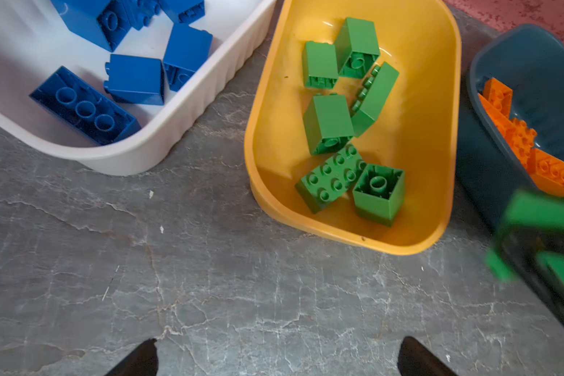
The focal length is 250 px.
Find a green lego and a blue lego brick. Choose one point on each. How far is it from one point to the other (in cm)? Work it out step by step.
Green lego: pixel (321, 188), depth ~ 21.4 cm
Blue lego brick: pixel (65, 94), depth ~ 18.4 cm
Difference across the image ~ 20.7 cm
Depth difference = 21.4 - 18.4 = 3.0 cm
Straight-line distance = sqrt(difference across the image**2 + depth difference**2) = sqrt(20.7**2 + 3.0**2) = 20.9 cm
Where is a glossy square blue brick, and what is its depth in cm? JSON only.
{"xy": [134, 85], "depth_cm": 19.9}
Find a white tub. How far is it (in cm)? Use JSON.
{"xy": [4, 41], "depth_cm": 18.8}
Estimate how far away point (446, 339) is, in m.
0.237
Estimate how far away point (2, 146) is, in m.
0.186
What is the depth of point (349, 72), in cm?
26.4
